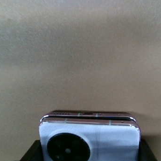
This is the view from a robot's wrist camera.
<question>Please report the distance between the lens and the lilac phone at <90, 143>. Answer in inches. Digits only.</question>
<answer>5.1</answer>
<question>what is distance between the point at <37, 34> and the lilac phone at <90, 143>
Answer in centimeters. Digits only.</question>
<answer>8.5</answer>
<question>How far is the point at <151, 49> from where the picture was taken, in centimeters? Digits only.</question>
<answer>11.3</answer>
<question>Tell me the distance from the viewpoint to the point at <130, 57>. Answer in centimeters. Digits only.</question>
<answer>11.8</answer>
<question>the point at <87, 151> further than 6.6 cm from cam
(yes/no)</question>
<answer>Yes.</answer>
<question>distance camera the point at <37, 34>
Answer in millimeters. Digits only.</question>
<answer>126</answer>
